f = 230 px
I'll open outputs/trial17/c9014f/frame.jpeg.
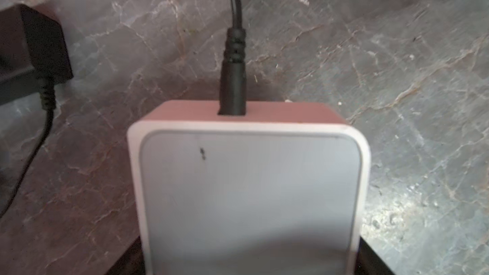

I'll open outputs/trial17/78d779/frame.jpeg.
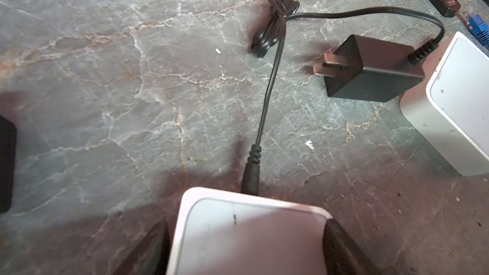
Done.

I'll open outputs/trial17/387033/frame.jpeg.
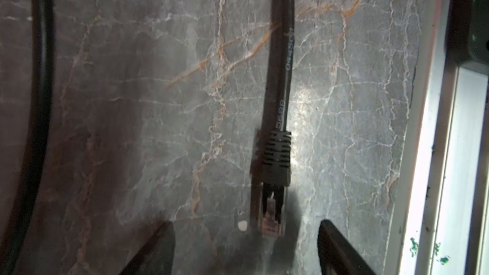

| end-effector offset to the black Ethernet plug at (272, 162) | right by 1cm, up by 2cm, forward by 2cm |
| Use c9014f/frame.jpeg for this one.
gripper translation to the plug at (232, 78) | left by 0cm, up by 6cm, forward by 0cm |
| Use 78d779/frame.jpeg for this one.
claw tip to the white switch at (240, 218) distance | 1cm |
